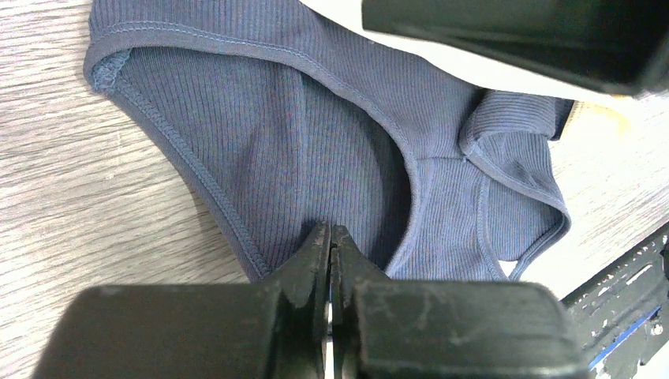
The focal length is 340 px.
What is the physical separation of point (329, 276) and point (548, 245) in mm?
167

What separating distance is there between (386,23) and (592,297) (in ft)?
0.88

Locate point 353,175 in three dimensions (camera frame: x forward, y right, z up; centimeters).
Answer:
(14.9, 0.9, 0.7)

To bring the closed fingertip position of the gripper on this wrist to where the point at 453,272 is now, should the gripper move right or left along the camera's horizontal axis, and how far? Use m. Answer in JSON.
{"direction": "right", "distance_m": 0.065}

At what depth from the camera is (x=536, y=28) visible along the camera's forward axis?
9.1 cm

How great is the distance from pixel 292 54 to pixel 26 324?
126 mm

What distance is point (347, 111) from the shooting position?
0.475 ft

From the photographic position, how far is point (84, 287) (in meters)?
0.12

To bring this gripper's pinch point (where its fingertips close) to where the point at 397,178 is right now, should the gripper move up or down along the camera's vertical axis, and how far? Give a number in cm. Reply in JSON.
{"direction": "up", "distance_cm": 2.4}

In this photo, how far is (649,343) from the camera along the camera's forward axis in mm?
297

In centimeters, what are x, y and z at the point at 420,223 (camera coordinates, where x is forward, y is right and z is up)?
(16.7, 4.2, -1.6)

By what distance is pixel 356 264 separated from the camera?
9.6 cm

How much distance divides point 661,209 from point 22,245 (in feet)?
1.39

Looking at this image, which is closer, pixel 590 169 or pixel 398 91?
pixel 398 91

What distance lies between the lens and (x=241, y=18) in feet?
0.39

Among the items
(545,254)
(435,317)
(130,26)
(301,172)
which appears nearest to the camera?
(435,317)

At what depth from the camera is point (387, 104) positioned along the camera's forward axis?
0.15m

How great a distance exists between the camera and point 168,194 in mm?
123

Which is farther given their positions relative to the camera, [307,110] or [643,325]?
[643,325]

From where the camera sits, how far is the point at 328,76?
130 mm

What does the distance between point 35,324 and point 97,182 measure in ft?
0.16

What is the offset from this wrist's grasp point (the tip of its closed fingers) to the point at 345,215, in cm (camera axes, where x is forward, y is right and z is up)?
(0.0, 0.7, 0.7)

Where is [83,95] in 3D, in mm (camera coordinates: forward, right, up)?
(109, -81, 31)

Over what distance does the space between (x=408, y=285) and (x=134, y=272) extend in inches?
4.67

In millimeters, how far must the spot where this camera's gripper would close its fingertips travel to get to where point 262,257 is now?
35

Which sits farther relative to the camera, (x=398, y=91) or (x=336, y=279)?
(x=398, y=91)

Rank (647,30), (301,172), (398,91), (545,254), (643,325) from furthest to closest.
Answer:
(643,325), (545,254), (398,91), (301,172), (647,30)
